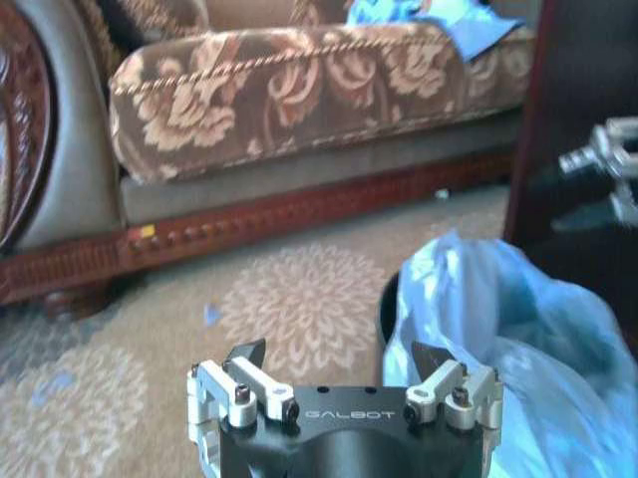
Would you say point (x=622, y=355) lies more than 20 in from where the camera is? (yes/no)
no
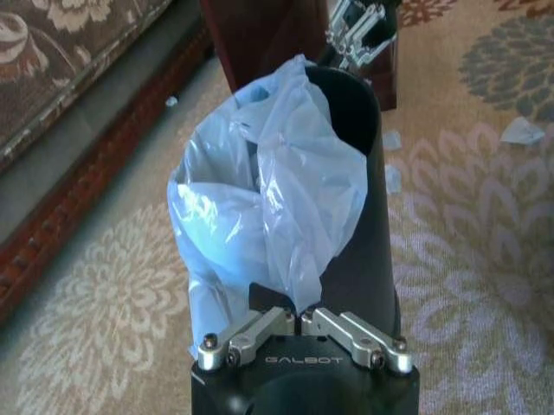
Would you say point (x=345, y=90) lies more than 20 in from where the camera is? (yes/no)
no
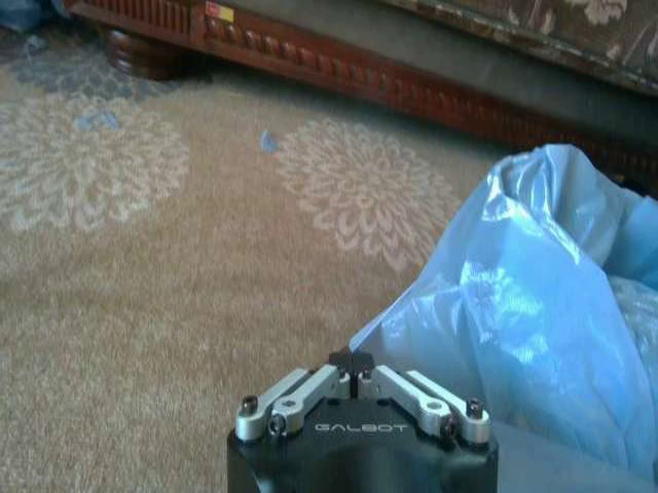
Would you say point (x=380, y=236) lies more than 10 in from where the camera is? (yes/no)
yes
